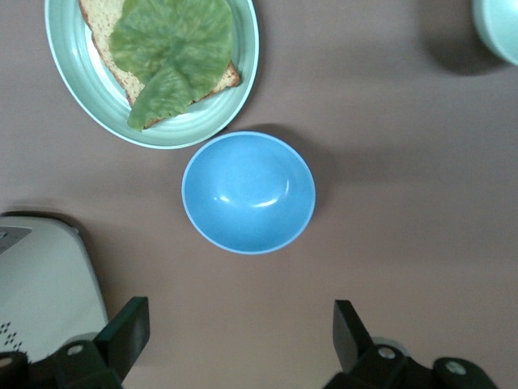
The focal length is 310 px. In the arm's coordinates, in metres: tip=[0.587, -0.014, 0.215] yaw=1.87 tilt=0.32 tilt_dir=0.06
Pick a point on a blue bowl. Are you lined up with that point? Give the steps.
Blue bowl: pixel (248, 185)
Spot straight below the gripper: (265, 183)
Error right in the image ≈ -0.019 m
Error up in the image ≈ -0.004 m
Image right, in the arm's axes = (cos(yaw), sin(yaw)) = (cos(1.87), sin(1.87)) = (-0.295, 0.956)
Image up, in the arm's axes = (-sin(yaw), cos(yaw)) = (-0.956, -0.295)
Move = error right × image right + error up × image up = -0.019 × (-0.295, 0.956) + (-0.004) × (-0.956, -0.295) = (0.009, -0.017) m
Target = tip + move = (0.587, -0.014) + (0.009, -0.017) = (0.596, -0.031) m
Length of the move = √(0.009² + (-0.017)²) = 0.019 m
Lined up (within 0.02 m)? 0.019 < 0.02, so yes
